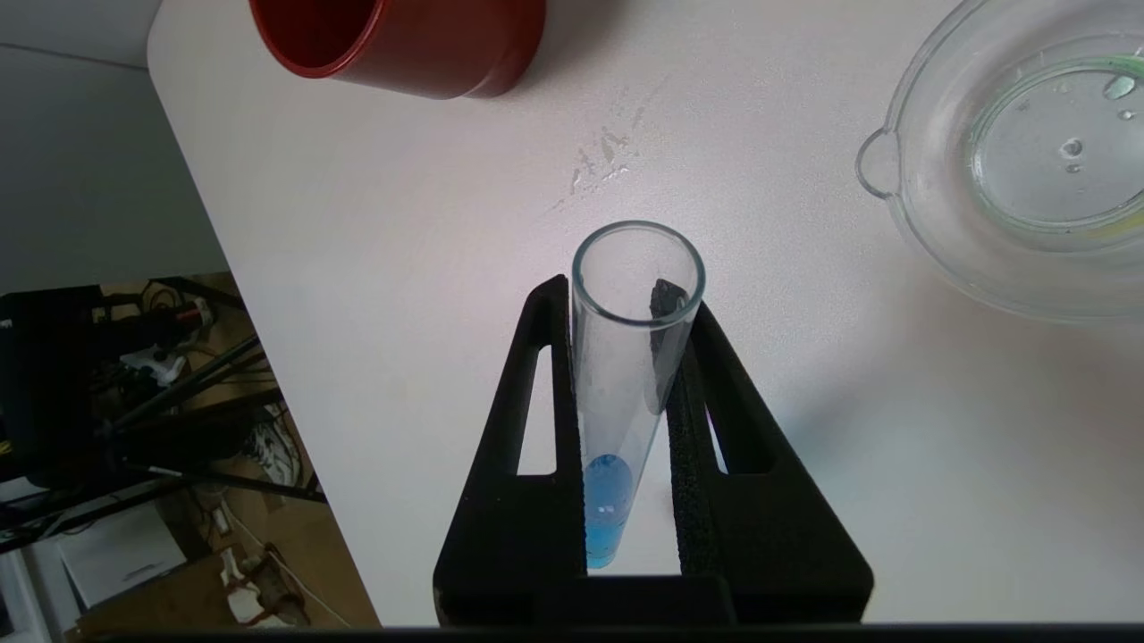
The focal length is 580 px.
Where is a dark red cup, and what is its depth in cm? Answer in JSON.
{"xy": [426, 47], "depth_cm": 20.5}
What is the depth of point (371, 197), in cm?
33.1
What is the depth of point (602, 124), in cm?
24.5
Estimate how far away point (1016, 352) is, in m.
0.179
